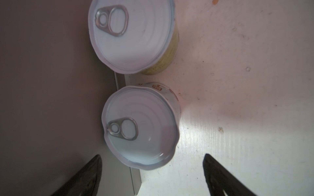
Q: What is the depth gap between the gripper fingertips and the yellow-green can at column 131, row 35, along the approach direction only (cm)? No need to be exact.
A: 4 cm or so.
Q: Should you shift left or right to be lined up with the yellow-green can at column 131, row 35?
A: I'm going with left.
